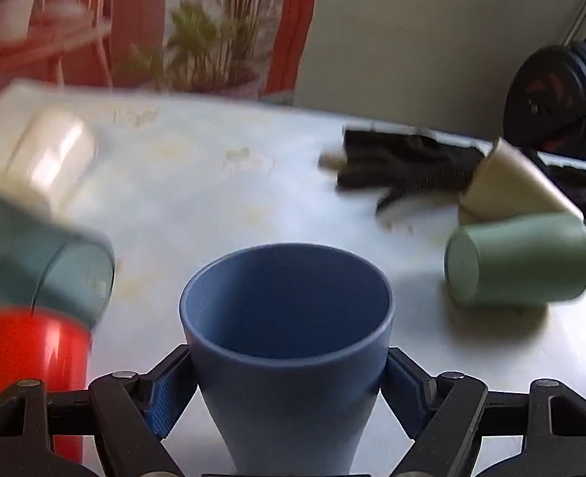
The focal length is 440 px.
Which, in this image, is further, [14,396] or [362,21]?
[362,21]

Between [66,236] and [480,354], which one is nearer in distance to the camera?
[66,236]

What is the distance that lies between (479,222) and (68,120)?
35.9 cm

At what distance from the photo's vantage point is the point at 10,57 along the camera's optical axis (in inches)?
23.75

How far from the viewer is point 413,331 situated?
283 mm

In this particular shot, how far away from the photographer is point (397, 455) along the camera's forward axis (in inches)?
8.61

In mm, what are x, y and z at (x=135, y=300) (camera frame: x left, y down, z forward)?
(99, 39, 261)

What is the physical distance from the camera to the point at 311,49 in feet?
4.264

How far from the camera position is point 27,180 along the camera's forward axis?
0.255 metres

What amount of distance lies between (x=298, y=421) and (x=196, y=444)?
0.119 meters

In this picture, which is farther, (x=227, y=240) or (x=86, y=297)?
(x=227, y=240)

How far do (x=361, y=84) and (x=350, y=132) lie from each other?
108.9cm

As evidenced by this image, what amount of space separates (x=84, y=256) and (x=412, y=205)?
0.911 ft

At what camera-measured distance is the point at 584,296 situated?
13.30 inches

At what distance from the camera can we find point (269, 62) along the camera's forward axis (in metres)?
1.016

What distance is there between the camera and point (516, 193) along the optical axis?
33.9cm

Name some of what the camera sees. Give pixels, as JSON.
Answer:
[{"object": "blue cup", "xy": [287, 353]}]

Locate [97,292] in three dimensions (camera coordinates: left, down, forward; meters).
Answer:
(0.113, 0.030, 0.234)
